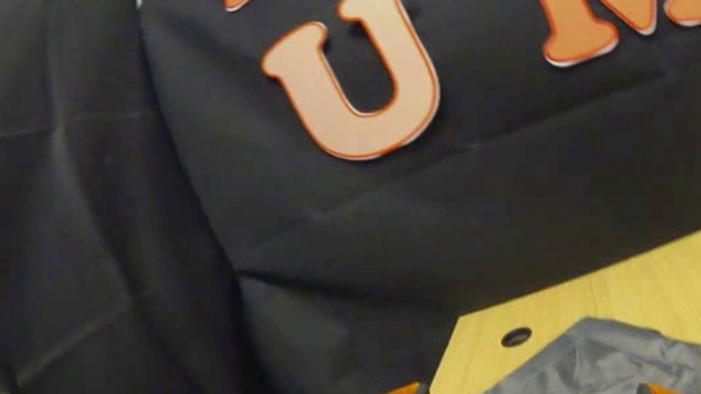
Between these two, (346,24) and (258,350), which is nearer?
(346,24)

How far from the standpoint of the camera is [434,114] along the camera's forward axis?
2.166 ft

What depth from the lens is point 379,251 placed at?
0.80 metres

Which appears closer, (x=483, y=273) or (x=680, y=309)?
(x=680, y=309)

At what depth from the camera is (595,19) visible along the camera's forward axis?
511 millimetres

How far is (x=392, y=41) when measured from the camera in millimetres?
648

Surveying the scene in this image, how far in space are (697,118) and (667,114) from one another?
57 mm

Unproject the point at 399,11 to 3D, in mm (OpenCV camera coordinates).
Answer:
(53, -342, 629)

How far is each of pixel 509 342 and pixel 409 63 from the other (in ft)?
1.80

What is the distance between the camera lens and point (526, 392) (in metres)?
0.42

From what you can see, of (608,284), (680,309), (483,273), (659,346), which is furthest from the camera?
(483,273)

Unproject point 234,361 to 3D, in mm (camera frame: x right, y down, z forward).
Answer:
(-286, 386, 845)

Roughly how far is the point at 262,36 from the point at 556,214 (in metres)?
0.67

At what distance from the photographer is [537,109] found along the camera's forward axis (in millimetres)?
593

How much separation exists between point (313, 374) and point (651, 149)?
0.87m

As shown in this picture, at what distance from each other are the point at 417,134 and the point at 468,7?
0.25m

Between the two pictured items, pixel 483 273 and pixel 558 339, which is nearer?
pixel 558 339

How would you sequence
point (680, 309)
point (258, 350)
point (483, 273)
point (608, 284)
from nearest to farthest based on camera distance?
point (680, 309) < point (608, 284) < point (483, 273) < point (258, 350)

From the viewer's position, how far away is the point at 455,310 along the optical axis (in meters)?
0.80

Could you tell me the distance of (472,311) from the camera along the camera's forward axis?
2.595ft

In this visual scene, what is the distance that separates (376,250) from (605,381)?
1.678 ft

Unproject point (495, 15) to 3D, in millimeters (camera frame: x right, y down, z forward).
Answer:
(197, -325, 572)

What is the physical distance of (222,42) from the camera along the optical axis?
0.81 m
